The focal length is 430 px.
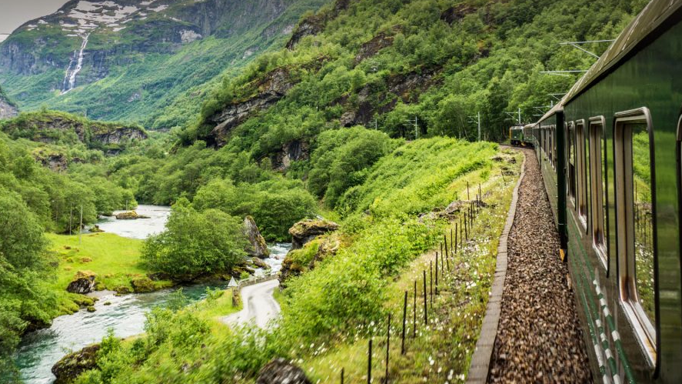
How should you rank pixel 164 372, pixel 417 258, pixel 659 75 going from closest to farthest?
pixel 659 75 → pixel 164 372 → pixel 417 258

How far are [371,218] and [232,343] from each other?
53.0 ft

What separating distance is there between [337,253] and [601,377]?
14.7 m

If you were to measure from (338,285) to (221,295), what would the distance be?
96.3 feet

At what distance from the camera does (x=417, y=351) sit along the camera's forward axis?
728 cm

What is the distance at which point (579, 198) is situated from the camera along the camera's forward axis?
6369mm

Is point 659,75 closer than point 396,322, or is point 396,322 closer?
point 659,75

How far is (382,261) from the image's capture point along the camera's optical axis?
1353 cm

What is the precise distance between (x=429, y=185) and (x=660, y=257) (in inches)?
1108

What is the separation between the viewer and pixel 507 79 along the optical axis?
6761 cm

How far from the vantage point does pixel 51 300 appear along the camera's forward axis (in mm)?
32325

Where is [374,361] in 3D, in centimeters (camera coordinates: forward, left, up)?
(725, -56, -285)

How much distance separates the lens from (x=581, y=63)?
182ft

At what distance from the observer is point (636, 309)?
305cm

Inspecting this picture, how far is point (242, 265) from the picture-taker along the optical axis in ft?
165

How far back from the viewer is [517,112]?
55.3m

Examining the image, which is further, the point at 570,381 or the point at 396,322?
the point at 396,322

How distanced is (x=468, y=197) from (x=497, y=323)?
45.5 ft

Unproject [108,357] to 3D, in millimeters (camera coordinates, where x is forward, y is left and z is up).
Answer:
(21078, 11418, -8101)

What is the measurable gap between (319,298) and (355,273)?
1195 millimetres

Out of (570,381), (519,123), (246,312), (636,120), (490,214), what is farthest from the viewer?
(519,123)

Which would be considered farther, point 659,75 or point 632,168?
point 632,168

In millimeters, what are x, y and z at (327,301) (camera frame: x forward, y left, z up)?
(9909, 300, -2519)
